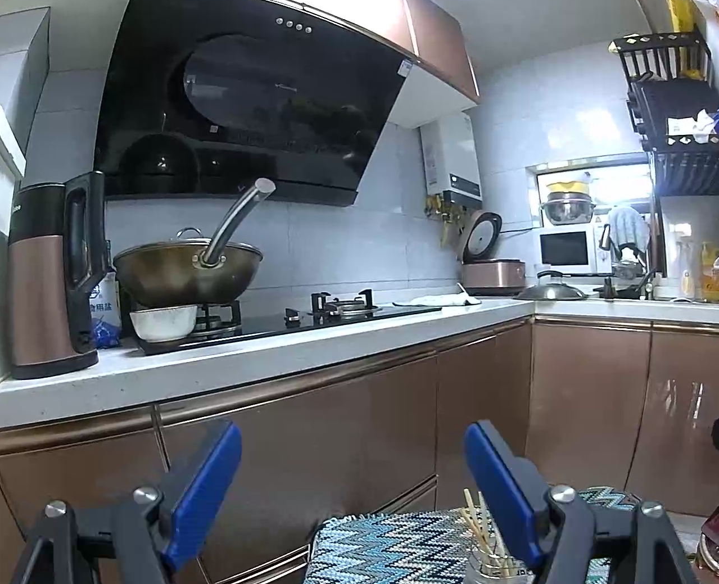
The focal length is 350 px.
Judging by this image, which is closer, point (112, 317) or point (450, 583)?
point (450, 583)

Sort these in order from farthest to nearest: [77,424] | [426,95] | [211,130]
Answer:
[426,95] → [211,130] → [77,424]

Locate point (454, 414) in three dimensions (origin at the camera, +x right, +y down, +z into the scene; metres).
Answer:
(0.234, 0.295, 0.781)

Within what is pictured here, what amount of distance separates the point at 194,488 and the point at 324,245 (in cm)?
118.6

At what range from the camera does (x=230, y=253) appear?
1.936 feet

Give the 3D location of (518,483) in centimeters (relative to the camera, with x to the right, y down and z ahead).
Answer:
(4.7, 5.4, 8.1)

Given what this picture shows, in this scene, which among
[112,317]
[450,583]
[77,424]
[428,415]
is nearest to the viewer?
[77,424]

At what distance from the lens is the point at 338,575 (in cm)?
38.0

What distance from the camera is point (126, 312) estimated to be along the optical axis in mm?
618

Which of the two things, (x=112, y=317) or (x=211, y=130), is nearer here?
(x=112, y=317)

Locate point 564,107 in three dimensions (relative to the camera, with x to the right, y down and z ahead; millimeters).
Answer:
(1076, -1016, 1401)

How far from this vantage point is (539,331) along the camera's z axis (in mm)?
1106

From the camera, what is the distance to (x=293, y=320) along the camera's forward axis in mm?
664

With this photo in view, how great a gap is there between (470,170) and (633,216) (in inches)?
33.93

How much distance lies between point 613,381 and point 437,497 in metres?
0.702

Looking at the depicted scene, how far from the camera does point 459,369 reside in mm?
789

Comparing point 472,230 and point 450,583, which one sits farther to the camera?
point 472,230

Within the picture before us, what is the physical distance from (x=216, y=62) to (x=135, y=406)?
740 mm

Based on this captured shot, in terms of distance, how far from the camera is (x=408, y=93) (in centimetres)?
121.4

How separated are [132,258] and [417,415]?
25.33 inches

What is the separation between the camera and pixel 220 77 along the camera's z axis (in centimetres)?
64.2

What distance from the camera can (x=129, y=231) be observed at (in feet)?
2.644

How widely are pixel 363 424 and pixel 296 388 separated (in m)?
0.165
